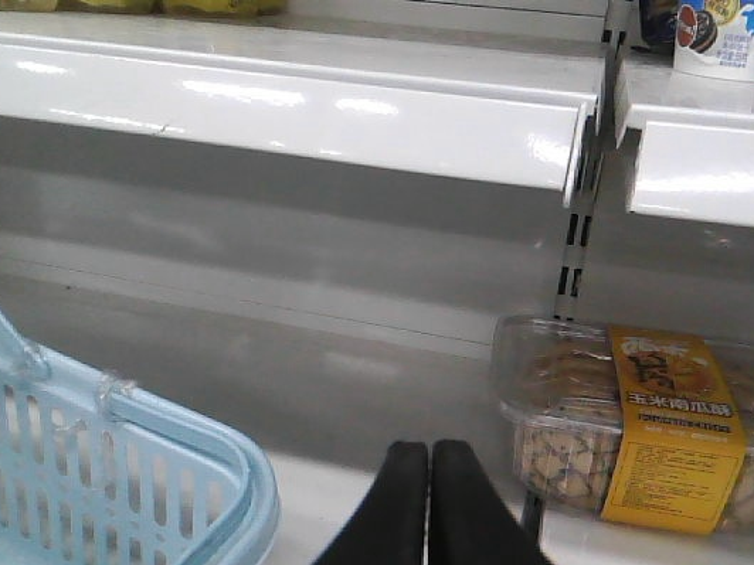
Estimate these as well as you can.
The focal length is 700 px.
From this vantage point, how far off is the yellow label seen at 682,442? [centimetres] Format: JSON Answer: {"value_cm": 43.5}
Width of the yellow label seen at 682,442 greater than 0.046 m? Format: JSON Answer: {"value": true}
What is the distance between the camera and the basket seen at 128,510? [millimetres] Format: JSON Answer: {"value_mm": 390}
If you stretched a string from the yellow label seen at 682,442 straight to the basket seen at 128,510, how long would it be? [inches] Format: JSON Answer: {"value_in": 12.8}
